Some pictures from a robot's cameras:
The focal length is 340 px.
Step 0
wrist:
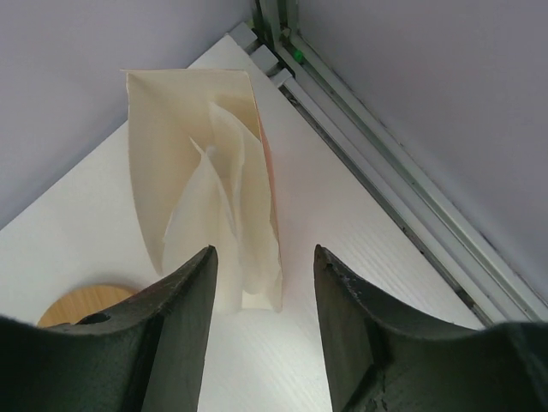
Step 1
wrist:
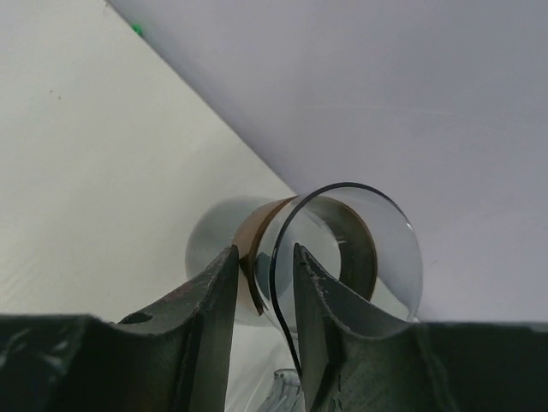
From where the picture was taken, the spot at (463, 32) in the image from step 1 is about 12.6 cm away.
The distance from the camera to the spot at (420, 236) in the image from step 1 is 23.5 cm.
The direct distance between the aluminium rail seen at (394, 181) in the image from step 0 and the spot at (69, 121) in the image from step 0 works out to 25.8 cm.
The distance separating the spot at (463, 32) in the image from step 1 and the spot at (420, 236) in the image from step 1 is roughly 14.2 cm.
